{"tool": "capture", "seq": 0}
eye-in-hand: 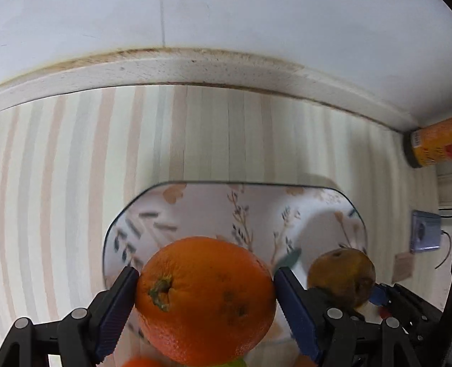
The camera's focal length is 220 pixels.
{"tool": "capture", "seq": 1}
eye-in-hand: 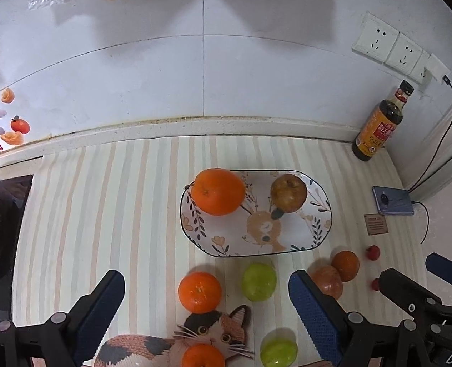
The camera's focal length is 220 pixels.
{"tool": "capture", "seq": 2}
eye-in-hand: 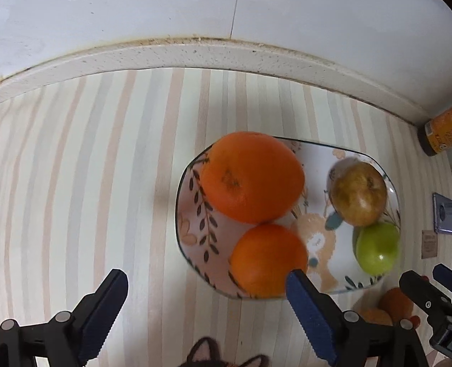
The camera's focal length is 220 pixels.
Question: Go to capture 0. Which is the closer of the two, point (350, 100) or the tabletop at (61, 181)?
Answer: tabletop at (61, 181)

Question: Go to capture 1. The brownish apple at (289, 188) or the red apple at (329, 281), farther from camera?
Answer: brownish apple

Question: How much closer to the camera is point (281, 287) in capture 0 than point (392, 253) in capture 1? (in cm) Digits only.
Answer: 28.0

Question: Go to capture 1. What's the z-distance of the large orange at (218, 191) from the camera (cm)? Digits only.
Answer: 32.5

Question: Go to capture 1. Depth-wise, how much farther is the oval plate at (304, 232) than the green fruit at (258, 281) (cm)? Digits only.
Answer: 8.6

